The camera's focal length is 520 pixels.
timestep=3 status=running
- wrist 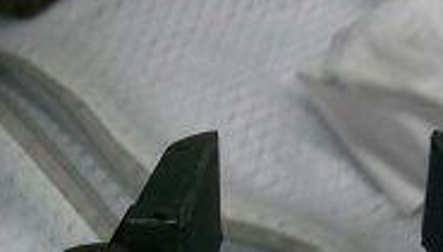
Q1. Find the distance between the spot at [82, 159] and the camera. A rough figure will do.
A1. 16 cm

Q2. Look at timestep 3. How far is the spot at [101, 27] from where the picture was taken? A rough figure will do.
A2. 20 cm

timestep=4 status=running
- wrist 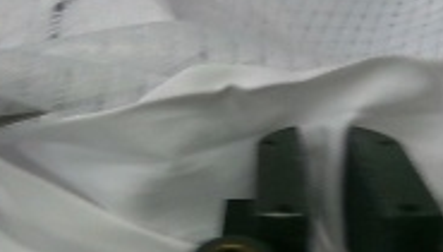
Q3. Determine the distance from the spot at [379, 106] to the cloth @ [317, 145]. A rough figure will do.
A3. 2 cm

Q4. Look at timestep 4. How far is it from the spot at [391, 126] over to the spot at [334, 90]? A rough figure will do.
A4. 2 cm

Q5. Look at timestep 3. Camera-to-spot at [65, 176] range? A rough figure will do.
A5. 16 cm

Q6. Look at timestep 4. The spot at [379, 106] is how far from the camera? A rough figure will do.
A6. 12 cm

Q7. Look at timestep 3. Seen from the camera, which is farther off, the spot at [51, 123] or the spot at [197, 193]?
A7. the spot at [51, 123]

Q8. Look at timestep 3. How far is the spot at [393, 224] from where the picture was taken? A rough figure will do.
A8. 14 cm

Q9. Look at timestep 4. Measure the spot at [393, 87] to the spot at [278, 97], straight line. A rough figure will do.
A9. 3 cm

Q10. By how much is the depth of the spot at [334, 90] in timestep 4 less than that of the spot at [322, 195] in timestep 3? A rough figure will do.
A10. 3 cm

